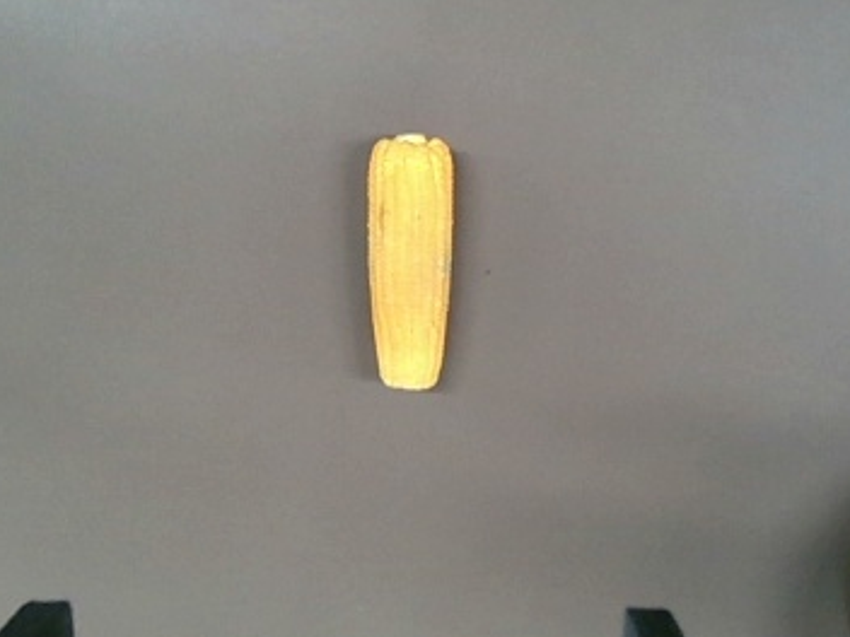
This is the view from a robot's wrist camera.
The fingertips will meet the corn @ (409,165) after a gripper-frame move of 0.3 inches to the right, 3.5 inches up and 15.6 inches forward.
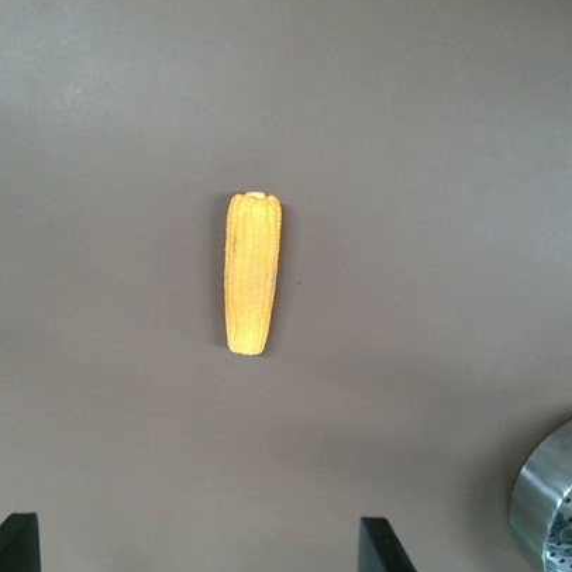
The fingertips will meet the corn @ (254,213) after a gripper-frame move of 1.1 inches to the right, 5.0 inches up and 13.7 inches forward.
